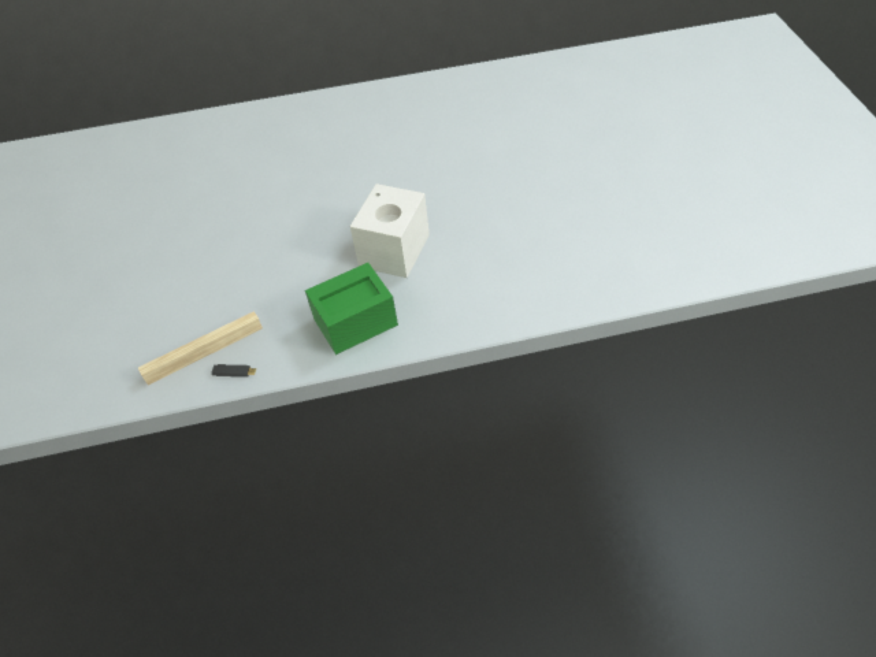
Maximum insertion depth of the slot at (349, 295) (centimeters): 0.6
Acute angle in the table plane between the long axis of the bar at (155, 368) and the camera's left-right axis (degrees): 32
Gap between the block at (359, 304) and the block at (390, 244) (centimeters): 2.9
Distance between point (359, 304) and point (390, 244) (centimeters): 8.8
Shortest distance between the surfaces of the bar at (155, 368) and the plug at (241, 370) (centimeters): 1.9
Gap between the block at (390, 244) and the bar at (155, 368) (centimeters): 13.1
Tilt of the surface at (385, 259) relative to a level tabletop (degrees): 90
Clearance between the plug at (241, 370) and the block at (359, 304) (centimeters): 7.9
